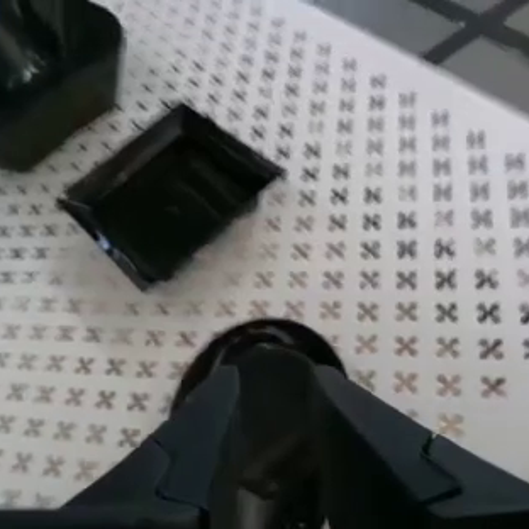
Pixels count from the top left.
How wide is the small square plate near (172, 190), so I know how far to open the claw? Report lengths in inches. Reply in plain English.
Close to 2.4 in.
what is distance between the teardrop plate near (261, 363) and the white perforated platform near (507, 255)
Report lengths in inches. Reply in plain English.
Best guess: 3.2 in.
